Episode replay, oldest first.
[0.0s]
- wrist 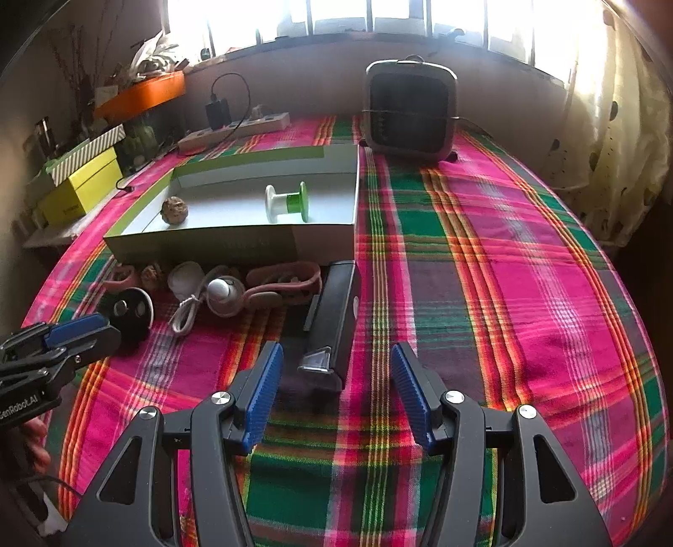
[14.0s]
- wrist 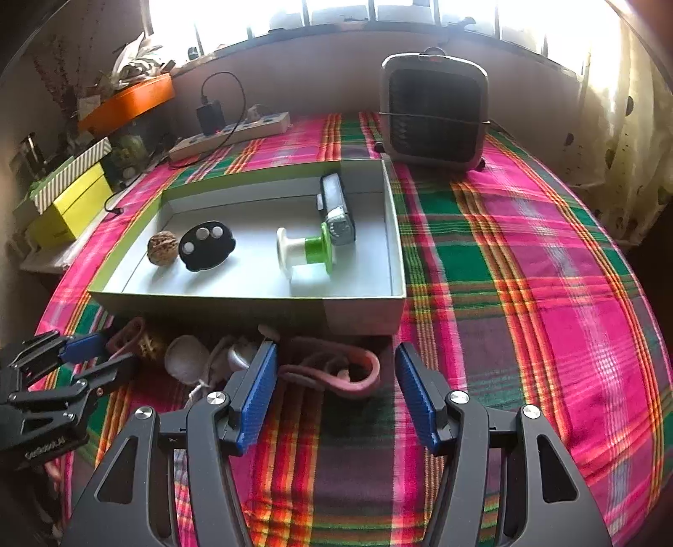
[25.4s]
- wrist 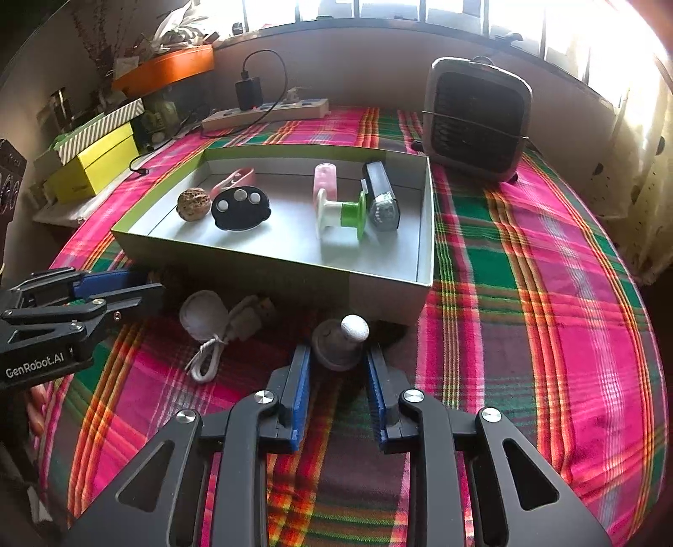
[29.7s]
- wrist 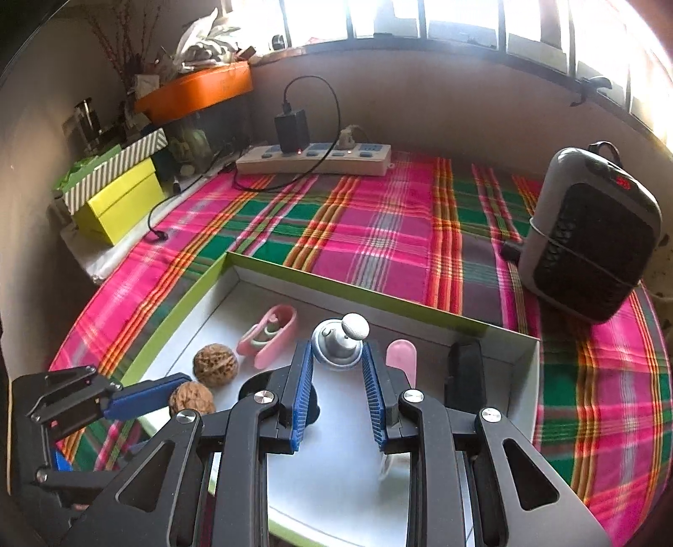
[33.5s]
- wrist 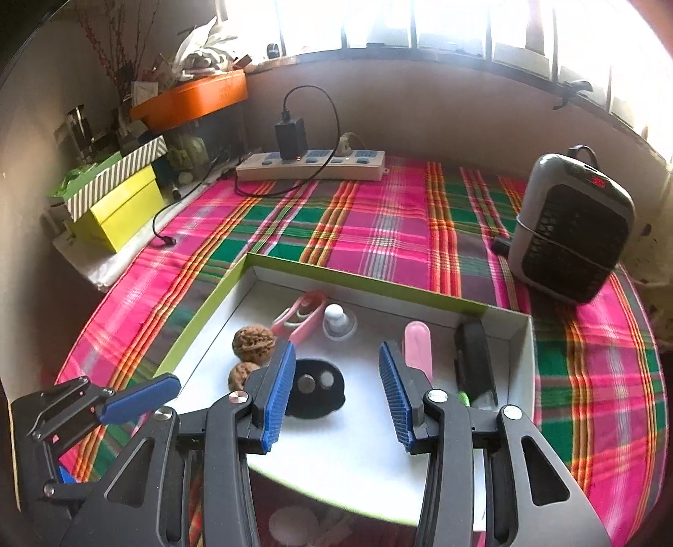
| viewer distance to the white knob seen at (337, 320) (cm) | 17.5 |
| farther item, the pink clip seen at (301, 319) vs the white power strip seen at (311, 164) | white power strip |
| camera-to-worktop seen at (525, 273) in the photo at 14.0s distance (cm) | 15.5 |
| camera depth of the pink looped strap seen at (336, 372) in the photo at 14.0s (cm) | 12.8 |
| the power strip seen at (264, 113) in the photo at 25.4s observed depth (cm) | 39.0 |
